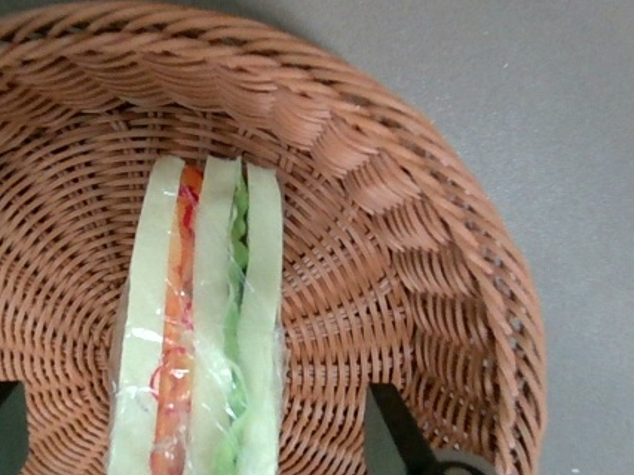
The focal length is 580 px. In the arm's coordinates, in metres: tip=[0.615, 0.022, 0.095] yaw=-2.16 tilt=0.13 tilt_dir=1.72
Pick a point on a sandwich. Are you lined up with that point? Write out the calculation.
Sandwich: at (202, 370)
Where the gripper would land: (204, 377)
Gap right in the picture: about -0.001 m
Gap up in the picture: about 0.001 m
Picture right, in the arm's axes = (cos(yaw), sin(yaw)) = (cos(-2.16), sin(-2.16)) = (-0.556, -0.831)
Picture up, in the arm's axes = (-sin(yaw), cos(yaw)) = (0.831, -0.556)
Move = gap right * picture right + gap up * picture up = -0.001 * (-0.556, -0.831) + 0.001 * (0.831, -0.556) = (0.001, 0.000) m
Goal = tip + move = (0.615, 0.022) + (0.001, 0.000) = (0.616, 0.022) m
Length of the move = sqrt(0.001^2 + 0.000^2) = 0.001 m
Lined up (within 0.02 m)? 0.001 < 0.02, so yes
